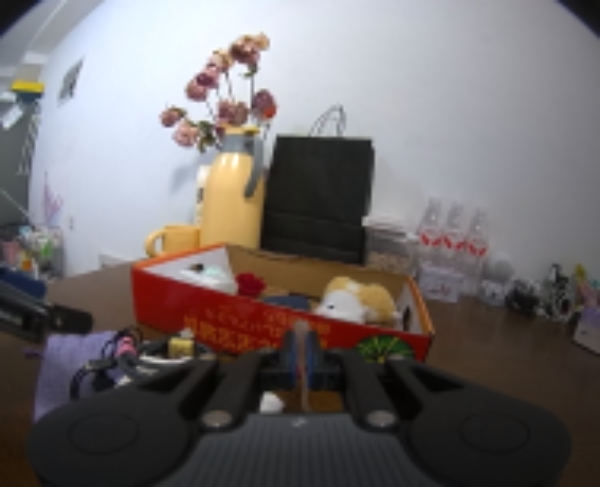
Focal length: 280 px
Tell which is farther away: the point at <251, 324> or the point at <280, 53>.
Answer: point at <280, 53>
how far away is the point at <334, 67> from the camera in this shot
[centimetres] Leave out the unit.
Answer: 64.6
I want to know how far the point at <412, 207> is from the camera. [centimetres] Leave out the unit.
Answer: 66.5
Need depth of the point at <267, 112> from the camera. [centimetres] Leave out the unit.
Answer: 51.7
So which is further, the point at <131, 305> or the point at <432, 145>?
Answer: point at <432, 145>
